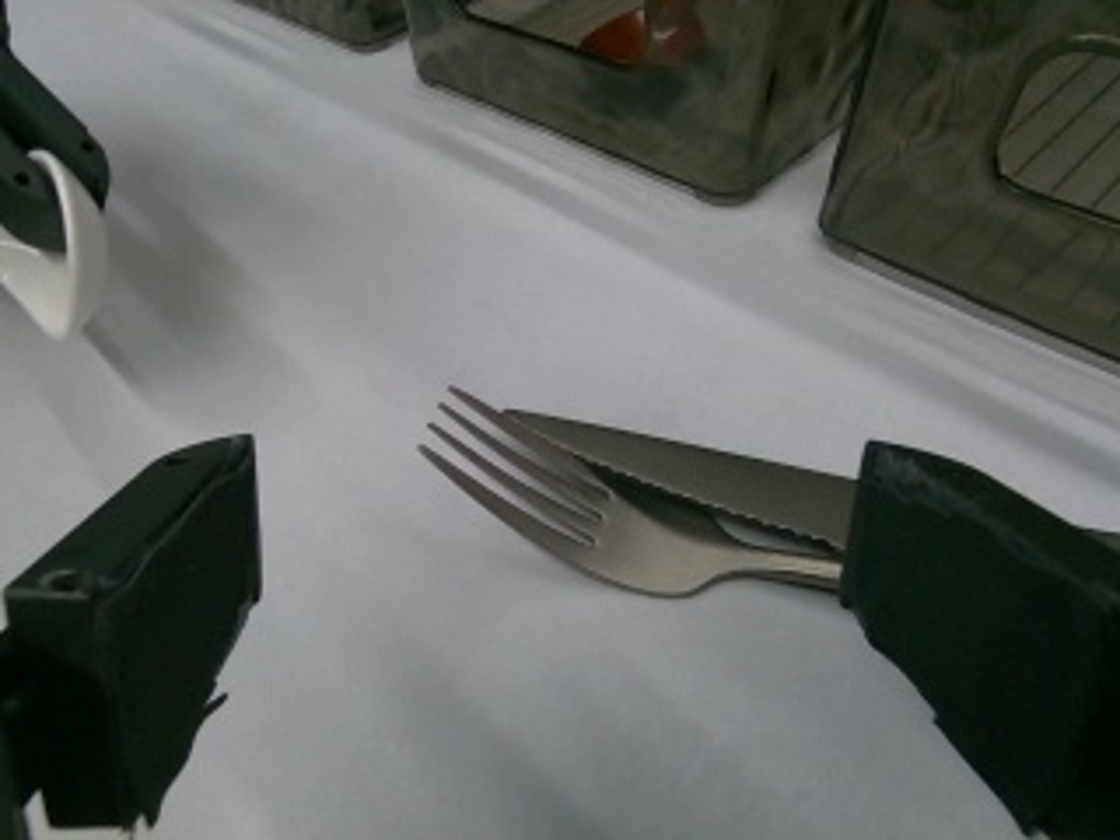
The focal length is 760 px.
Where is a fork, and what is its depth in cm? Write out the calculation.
Pixel: (652, 547)
Edge pixels: (600, 579), (642, 486)
Span in pixels = √((642 − 600)² + (579 − 486)²) = 102 px
Physical span ≈ 2.1 cm
Depth = focal length × physical span / span in pixels = 760 × 2.1 / 102 = 15.6 cm
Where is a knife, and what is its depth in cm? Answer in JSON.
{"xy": [792, 498], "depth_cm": 14.8}
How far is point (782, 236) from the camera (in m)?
0.208
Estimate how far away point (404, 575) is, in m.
0.156
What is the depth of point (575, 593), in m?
0.148
